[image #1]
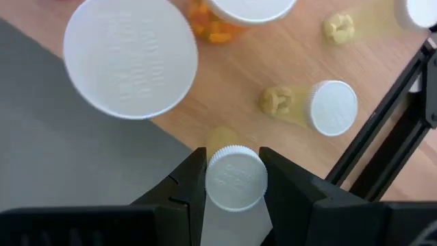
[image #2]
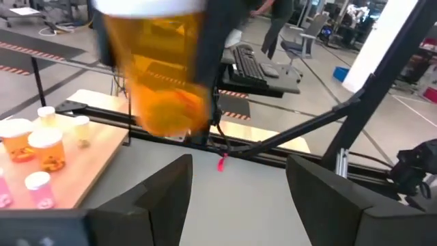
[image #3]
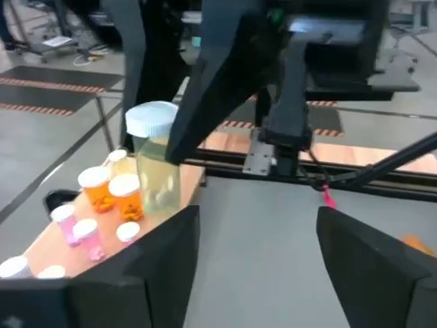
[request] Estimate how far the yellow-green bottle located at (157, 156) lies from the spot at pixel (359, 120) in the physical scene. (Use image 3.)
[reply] Roughly 2.629 m.
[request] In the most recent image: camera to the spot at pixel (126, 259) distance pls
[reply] Roughly 0.066 m.
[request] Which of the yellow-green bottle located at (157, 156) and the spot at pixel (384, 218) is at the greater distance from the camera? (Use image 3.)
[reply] The spot at pixel (384, 218).
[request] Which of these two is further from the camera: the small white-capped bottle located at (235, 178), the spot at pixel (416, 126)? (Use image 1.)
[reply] The spot at pixel (416, 126).
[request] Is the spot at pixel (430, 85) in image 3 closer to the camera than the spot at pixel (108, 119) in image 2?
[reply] No.
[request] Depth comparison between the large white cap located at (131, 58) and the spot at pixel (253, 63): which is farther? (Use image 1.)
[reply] The spot at pixel (253, 63).
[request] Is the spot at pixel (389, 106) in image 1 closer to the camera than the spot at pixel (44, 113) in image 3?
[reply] Yes.
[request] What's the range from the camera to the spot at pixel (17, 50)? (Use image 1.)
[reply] Roughly 0.159 m.
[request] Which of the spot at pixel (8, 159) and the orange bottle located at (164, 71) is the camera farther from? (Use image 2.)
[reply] The spot at pixel (8, 159).
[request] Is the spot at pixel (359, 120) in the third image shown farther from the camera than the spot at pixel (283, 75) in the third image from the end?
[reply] Yes.
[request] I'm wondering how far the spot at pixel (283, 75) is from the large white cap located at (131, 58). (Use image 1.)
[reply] Roughly 0.115 m.
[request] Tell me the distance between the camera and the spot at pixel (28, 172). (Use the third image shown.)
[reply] Roughly 2.012 m.
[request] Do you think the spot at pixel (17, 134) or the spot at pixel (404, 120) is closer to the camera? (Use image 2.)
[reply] The spot at pixel (17, 134).
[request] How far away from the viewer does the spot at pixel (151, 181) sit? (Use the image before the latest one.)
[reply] Roughly 0.075 m.
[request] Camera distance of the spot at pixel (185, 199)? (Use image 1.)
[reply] Roughly 0.061 m.
